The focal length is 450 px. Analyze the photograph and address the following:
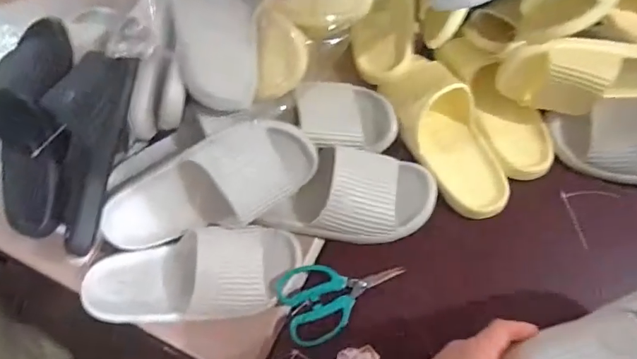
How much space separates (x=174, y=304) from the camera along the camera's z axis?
21.02 inches

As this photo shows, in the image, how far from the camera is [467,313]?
0.531 metres

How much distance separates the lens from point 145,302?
532 mm

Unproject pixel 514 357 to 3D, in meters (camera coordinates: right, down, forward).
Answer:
(0.154, 0.140, 0.354)

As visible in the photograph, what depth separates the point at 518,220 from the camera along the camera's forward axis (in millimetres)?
599

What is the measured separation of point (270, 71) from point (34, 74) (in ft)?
0.914

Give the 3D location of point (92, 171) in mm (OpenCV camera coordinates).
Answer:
(-245, -9, 487)

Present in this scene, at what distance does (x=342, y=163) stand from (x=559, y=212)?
30.3 centimetres

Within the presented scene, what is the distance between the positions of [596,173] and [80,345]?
938 mm

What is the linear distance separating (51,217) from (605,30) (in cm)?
76.0

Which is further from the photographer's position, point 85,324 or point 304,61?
point 85,324

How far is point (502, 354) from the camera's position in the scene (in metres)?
0.352

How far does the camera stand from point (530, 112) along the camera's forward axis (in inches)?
25.06

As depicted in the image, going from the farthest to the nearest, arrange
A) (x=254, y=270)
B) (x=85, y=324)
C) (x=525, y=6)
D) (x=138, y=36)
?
(x=85, y=324) > (x=525, y=6) > (x=254, y=270) > (x=138, y=36)

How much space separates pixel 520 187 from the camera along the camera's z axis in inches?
23.86

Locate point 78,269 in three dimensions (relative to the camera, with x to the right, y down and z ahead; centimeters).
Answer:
(-30.3, 11.4, 57.0)

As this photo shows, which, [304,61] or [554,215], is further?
[554,215]

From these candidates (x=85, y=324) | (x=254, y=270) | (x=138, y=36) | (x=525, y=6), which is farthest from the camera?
(x=85, y=324)

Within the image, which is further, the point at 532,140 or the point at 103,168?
the point at 532,140

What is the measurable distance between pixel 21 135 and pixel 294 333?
15.80 inches

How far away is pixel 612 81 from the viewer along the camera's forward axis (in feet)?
1.795

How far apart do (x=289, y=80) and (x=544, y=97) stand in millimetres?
357

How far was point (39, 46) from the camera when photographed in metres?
0.557
